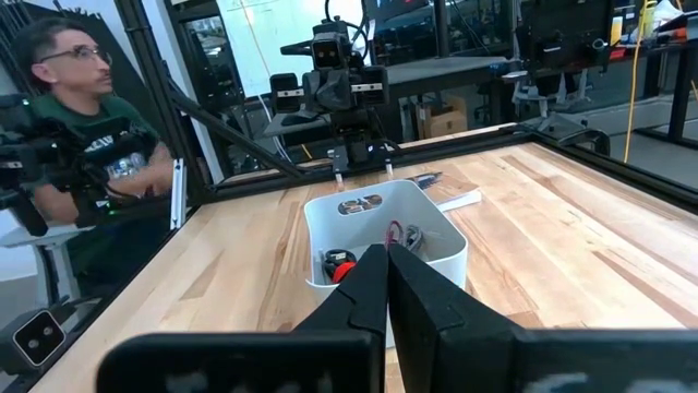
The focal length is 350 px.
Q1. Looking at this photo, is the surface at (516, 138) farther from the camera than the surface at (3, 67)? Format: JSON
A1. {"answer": false}

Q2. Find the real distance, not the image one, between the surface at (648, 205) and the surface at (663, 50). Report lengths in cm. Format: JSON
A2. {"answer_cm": 270}

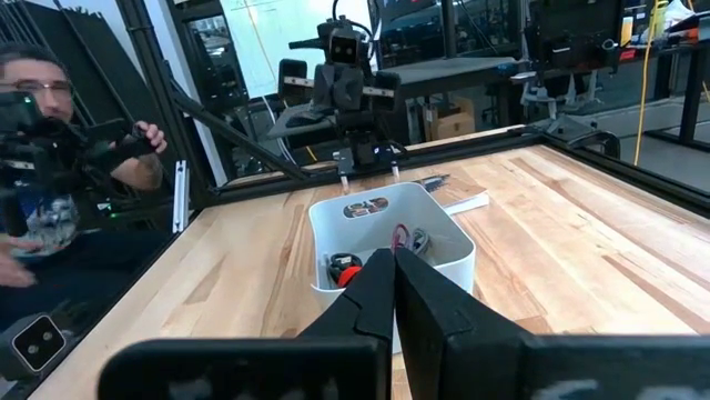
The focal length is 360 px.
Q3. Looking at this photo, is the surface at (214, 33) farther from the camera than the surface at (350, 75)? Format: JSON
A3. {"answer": true}

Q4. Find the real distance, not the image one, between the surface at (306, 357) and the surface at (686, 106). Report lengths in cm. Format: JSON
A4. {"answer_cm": 375}

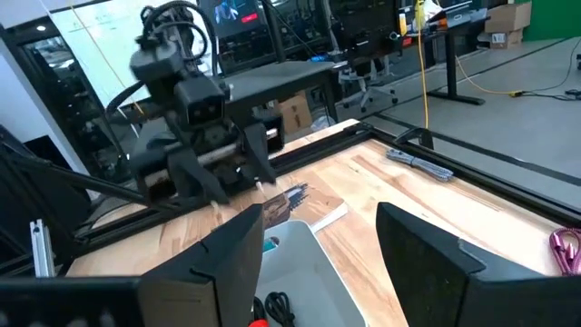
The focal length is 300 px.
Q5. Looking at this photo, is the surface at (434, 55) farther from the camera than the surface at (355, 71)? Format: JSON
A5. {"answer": true}

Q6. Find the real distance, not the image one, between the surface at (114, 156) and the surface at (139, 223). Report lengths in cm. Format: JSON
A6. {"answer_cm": 326}

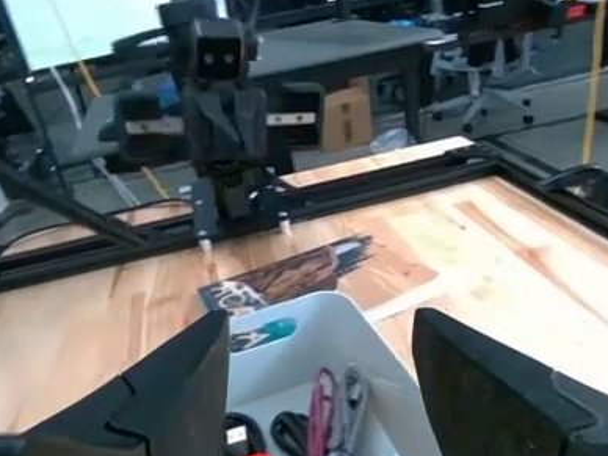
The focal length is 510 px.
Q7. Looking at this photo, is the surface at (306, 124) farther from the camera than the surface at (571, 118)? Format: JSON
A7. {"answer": false}

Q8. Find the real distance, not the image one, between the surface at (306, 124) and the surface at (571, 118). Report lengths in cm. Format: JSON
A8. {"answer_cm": 341}

